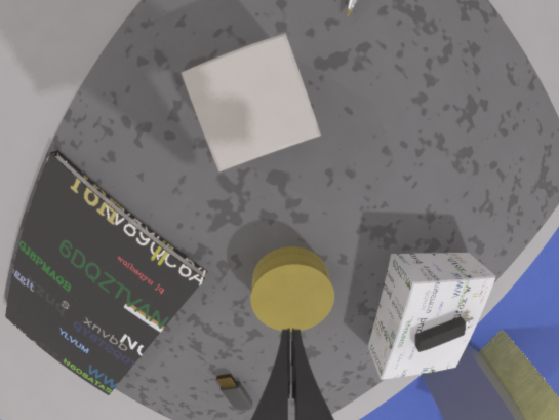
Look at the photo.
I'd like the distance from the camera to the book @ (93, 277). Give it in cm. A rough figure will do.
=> 17 centimeters
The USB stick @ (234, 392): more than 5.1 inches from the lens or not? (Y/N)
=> Y
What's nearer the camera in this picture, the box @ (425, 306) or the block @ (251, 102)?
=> The block
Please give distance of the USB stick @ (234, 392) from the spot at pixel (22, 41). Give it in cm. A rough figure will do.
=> 29 centimeters
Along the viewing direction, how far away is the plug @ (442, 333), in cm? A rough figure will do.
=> 15 centimeters
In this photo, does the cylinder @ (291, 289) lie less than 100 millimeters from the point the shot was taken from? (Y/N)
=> N
